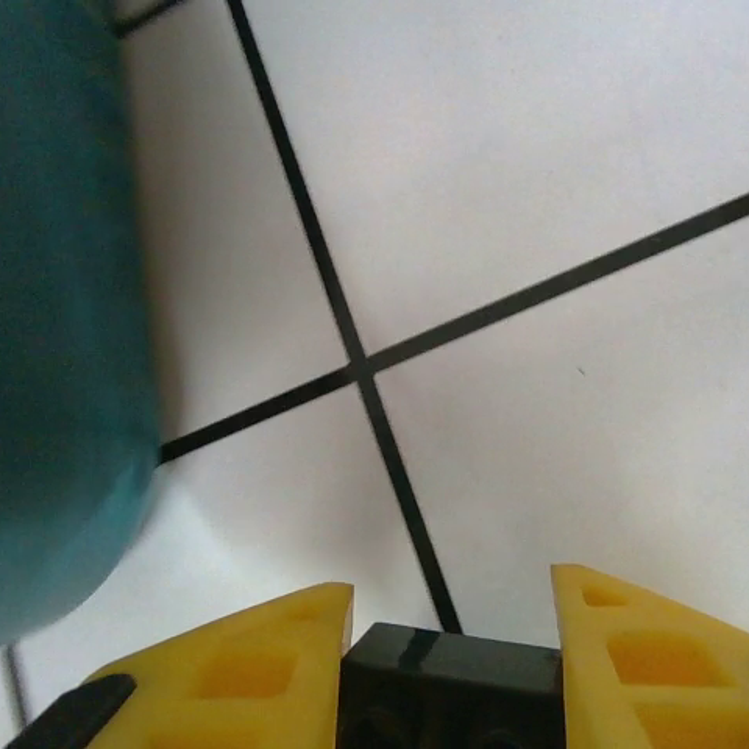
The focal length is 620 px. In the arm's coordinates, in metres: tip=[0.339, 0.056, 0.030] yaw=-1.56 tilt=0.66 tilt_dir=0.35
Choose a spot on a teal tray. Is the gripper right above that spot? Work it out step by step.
Teal tray: pixel (27, 312)
Spot straight below the gripper: (445, 608)
Offset right in the image ≈ -0.059 m
Offset up in the image ≈ 0.046 m
Image right, in the arm's axes = (cos(yaw), sin(yaw)) = (cos(-1.56), sin(-1.56)) = (0.011, -1.000)
Image up, in the arm's axes = (-sin(yaw), cos(yaw)) = (1.000, 0.011)
Move = offset right · image right + offset up · image up = -0.059 · (0.011, -1.000) + 0.046 · (1.000, 0.011) = (0.045, 0.060) m
Target = tip + move = (0.339, 0.056) + (0.045, 0.060) = (0.384, 0.116) m
Distance to move = √(0.045² + 0.060²) = 0.075 m
Lined up (within 0.02 m)? 0.075 ≥ 0.02, so no
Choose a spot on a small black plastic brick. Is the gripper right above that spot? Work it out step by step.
Small black plastic brick: pixel (448, 674)
Spot straight below the gripper: (445, 608)
Offset right in the image ≈ 0.006 m
Offset up in the image ≈ -0.003 m
Image right, in the arm's axes = (cos(yaw), sin(yaw)) = (cos(-1.56), sin(-1.56)) = (0.011, -1.000)
Image up, in the arm's axes = (-sin(yaw), cos(yaw)) = (1.000, 0.011)
Move = offset right · image right + offset up · image up = 0.006 · (0.011, -1.000) + (-0.003) · (1.000, 0.011) = (-0.003, -0.006) m
Target = tip + move = (0.339, 0.056) + (-0.003, -0.006) = (0.336, 0.050) m
Distance to move = √((-0.003)² + (-0.006)²) = 0.007 m
Lined up (within 0.02 m)? 0.007 < 0.02, so yes
